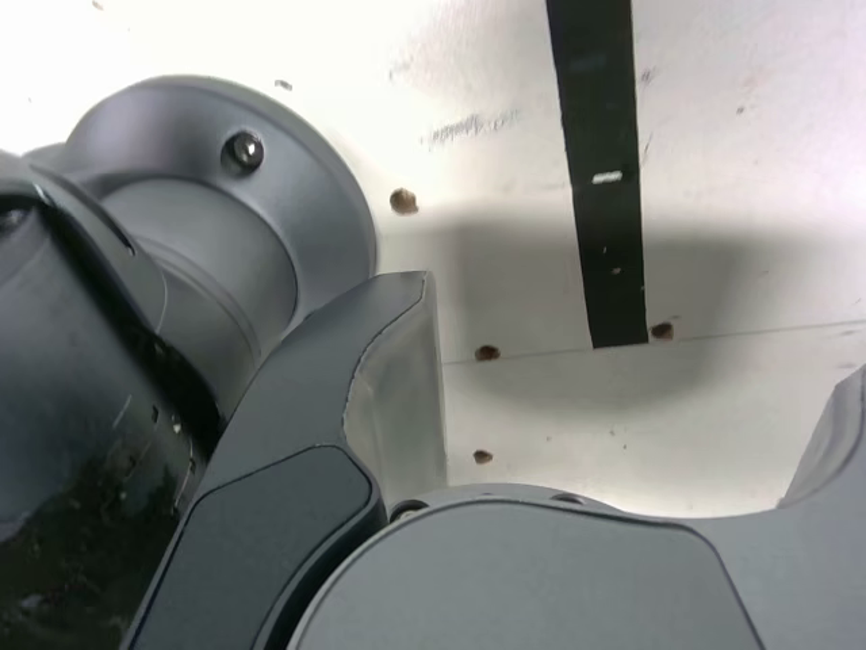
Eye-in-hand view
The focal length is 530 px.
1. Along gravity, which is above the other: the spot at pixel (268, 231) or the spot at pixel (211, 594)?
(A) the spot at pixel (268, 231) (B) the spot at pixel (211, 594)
B
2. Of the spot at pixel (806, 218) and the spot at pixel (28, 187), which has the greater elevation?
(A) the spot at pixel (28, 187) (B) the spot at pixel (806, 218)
A
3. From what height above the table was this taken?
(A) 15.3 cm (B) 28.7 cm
A
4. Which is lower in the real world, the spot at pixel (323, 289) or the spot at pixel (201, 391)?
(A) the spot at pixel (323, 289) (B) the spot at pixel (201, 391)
A
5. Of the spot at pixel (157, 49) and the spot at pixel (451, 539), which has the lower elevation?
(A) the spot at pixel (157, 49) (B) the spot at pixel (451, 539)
A
